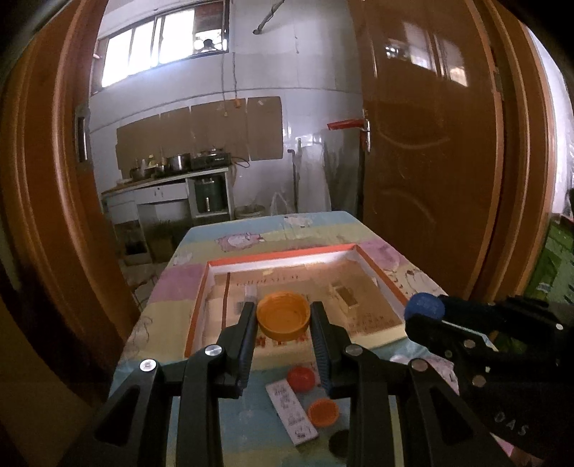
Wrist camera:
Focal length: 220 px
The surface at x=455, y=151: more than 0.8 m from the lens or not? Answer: no
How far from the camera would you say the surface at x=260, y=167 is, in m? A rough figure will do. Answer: 2.1 m
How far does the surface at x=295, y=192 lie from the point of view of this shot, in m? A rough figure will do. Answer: 2.2 m
